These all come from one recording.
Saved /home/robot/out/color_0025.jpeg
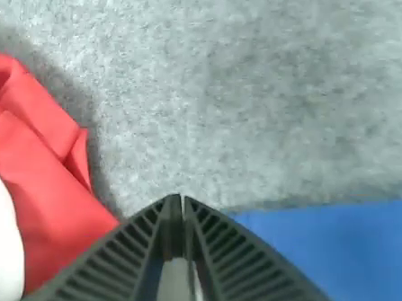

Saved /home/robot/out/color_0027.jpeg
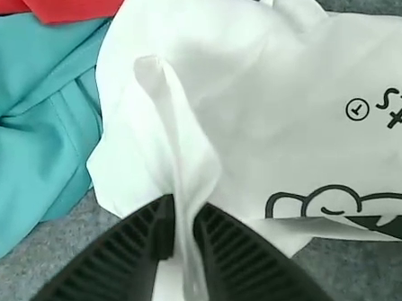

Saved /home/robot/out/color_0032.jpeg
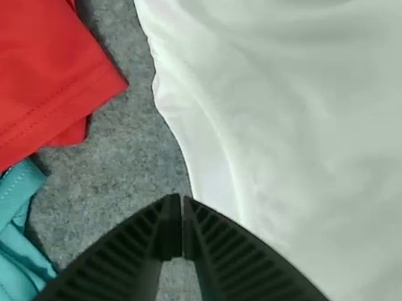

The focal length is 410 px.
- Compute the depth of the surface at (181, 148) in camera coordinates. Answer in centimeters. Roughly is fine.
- about 21 centimeters
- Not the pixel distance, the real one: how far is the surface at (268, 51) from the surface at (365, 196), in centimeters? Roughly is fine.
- about 9 centimeters
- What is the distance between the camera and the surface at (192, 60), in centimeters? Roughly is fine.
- about 20 centimeters
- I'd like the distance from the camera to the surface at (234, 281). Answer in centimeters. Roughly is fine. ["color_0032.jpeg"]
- about 9 centimeters
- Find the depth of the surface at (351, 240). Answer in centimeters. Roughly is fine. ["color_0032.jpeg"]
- about 21 centimeters
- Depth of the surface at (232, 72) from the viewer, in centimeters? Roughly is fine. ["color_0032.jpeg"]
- about 20 centimeters
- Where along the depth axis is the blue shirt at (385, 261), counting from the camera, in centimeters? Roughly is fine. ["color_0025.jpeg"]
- about 19 centimeters
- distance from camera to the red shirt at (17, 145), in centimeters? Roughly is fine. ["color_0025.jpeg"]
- about 18 centimeters
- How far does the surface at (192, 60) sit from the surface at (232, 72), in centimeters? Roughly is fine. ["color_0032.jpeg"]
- about 2 centimeters
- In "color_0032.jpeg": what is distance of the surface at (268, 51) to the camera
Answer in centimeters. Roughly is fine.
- about 20 centimeters
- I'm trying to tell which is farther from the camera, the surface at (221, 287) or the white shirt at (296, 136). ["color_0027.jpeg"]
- the white shirt at (296, 136)
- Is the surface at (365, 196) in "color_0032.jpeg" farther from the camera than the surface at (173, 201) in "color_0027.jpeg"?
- yes
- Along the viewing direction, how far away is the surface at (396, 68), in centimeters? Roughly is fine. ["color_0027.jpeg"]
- about 20 centimeters
